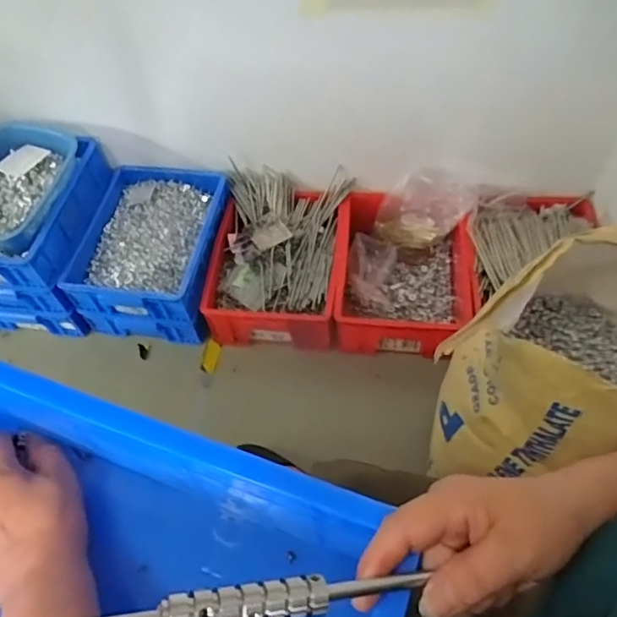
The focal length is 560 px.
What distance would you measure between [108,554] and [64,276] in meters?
1.036

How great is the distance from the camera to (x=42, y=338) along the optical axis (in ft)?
4.845

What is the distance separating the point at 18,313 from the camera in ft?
4.682

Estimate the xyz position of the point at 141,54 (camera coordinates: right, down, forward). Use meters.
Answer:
(-0.393, -0.598, 1.330)

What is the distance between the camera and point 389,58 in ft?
3.976

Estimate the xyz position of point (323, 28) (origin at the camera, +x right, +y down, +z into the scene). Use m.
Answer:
(0.029, -0.558, 1.126)

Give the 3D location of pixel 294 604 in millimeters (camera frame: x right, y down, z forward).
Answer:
(-7, 140, 267)

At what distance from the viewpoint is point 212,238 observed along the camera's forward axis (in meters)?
1.454

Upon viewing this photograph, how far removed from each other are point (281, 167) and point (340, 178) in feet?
0.540

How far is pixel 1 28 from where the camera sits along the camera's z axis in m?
1.381

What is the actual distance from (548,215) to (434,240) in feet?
0.921

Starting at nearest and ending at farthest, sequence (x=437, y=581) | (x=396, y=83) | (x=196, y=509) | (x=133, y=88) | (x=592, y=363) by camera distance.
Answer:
(x=437, y=581)
(x=196, y=509)
(x=592, y=363)
(x=396, y=83)
(x=133, y=88)

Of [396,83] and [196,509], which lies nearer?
[196,509]

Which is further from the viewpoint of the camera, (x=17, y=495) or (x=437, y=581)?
(x=17, y=495)

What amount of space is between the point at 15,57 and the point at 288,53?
74.5 cm

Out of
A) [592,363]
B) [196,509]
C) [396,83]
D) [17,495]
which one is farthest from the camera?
[396,83]

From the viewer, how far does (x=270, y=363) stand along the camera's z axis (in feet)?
4.516

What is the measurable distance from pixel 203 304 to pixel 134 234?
0.274 metres

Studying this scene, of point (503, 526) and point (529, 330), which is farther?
point (529, 330)

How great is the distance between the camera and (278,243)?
1421 mm

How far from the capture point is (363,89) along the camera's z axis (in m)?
1.300

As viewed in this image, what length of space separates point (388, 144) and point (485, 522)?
1310 mm

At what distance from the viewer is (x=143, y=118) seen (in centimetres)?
155.5
